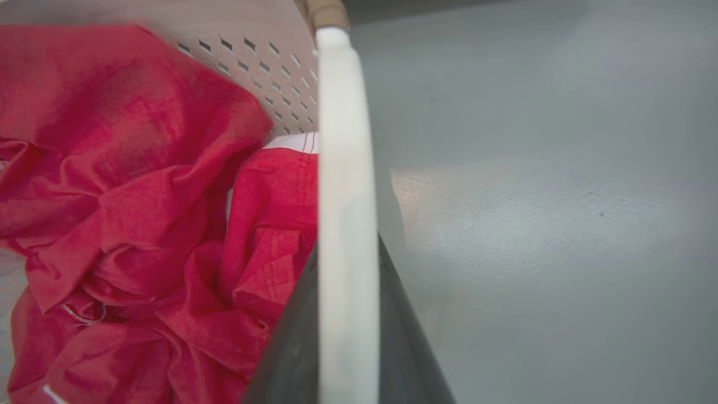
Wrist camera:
Prompt: Tell me the distance between pixel 624,95 and pixel 580,306. Report lengths in mm.
Response: 136 mm

Prompt: camera to pixel 552,358 distance pls
Report lengths in mm.
Response: 166 mm

Prompt: Checking: how far is pixel 624,95 from my camera right now in mm?
Response: 165 mm

